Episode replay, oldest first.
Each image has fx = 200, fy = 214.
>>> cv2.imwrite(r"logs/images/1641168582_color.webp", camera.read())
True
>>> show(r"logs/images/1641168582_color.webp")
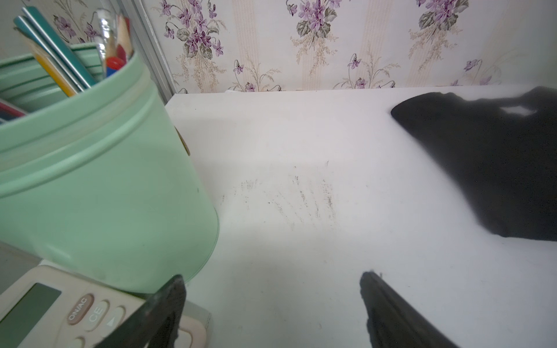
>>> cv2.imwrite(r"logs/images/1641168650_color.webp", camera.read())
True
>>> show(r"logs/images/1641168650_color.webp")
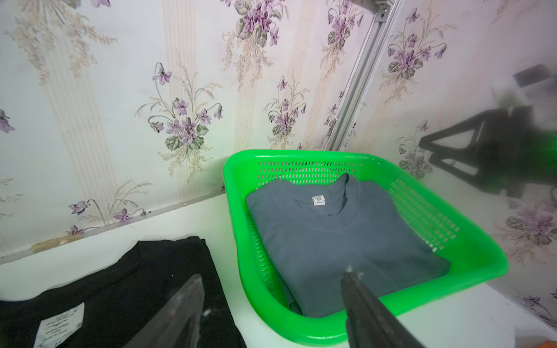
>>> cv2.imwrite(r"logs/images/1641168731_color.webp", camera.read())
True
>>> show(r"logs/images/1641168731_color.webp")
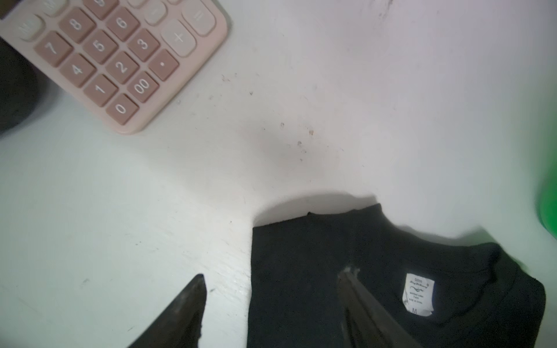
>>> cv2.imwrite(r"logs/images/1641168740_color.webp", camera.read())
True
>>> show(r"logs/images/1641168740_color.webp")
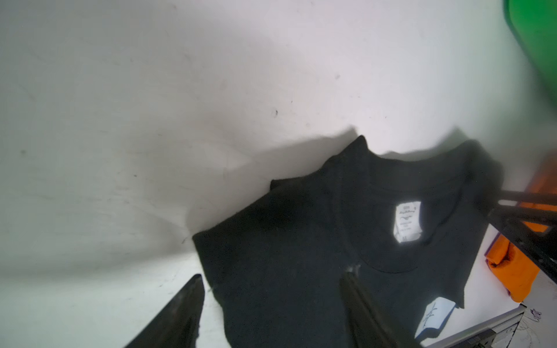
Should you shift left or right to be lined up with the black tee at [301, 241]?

Right.

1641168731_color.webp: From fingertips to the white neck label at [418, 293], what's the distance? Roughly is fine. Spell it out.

Seven inches.

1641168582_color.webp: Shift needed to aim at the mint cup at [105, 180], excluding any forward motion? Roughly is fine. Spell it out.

Left: three inches; up: two inches.

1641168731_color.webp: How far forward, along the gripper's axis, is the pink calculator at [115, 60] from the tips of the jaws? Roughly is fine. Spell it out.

Four inches.

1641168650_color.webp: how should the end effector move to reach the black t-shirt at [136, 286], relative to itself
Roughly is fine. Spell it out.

Left: six inches; down: four inches; forward: three inches.

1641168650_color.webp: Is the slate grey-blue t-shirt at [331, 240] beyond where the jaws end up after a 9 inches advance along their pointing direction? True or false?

False.

